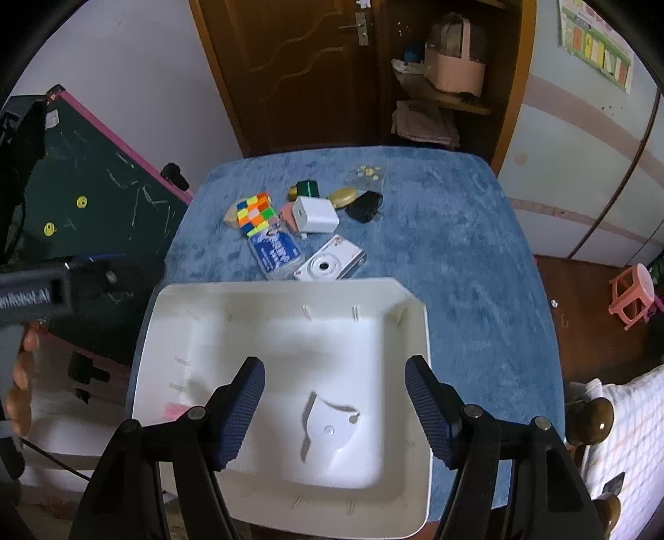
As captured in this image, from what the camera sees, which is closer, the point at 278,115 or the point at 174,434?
the point at 174,434

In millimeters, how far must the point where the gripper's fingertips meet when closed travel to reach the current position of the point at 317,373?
176

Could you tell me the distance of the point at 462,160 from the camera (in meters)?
0.456

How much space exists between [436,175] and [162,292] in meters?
0.501

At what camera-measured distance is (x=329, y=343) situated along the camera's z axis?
1.012ft

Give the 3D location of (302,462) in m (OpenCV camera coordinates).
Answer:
(-0.038, 0.192, 0.244)

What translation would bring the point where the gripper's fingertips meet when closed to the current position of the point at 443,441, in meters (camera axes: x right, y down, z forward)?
(0.034, 0.011, -0.062)

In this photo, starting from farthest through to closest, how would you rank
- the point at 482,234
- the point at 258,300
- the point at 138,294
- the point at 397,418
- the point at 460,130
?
the point at 460,130
the point at 138,294
the point at 482,234
the point at 258,300
the point at 397,418

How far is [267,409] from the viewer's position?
0.911 ft

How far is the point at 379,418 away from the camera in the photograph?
0.261 metres

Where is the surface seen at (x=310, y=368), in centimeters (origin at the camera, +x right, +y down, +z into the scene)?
(-3.1, 9.0, 29.7)

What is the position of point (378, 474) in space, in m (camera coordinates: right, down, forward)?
(0.047, 0.201, 0.229)

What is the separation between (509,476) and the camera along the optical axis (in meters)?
0.198

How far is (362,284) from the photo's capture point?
0.821 ft

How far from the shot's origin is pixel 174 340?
292 millimetres

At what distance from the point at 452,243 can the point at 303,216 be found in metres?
0.228

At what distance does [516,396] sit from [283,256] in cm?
36.1

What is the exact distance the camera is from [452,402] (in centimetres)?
8.1

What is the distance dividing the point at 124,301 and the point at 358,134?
1.376 meters

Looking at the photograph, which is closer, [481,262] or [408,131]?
[481,262]

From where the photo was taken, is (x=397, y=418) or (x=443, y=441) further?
(x=397, y=418)

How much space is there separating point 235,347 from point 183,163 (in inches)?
40.42

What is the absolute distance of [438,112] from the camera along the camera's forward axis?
905 mm

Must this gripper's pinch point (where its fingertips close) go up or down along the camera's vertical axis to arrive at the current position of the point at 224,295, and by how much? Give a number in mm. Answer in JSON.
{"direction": "up", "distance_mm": 33}

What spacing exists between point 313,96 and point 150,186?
100.2cm

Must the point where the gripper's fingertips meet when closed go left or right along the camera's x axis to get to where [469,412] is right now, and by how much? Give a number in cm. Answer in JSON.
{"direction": "right", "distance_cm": 4.4}

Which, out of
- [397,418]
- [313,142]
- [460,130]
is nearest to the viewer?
[397,418]
